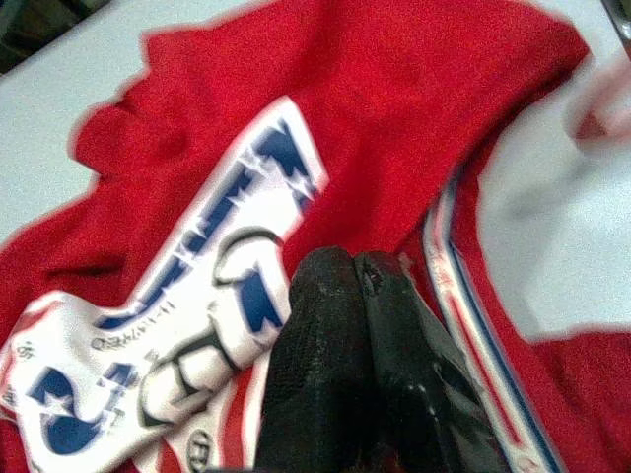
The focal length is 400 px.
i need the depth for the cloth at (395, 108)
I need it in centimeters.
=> 16.7 centimeters or so.
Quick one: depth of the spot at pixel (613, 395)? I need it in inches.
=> It's about 3.9 inches away.
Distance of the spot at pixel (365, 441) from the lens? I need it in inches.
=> It's 2.4 inches away.
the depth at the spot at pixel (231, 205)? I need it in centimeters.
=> It's 18.6 centimeters away.
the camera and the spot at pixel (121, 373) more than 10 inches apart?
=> No
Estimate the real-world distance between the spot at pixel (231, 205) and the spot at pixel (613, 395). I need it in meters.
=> About 0.153 meters.
